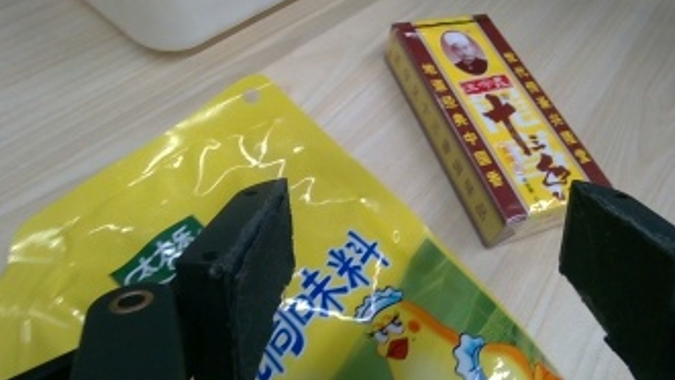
Input: Hey, quick question: would the box seen at (514, 156) be too wide for the gripper if the fingers open to 0.1 m? Answer yes or no.
Output: No.
Input: In relation to the box seen at (514, 156), is the yellow seasoning pouch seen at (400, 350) right or left in the image?
Output: left
Input: Take the box seen at (514, 156) as the reference point: in the frame, is the yellow seasoning pouch up or down from it?
Output: down
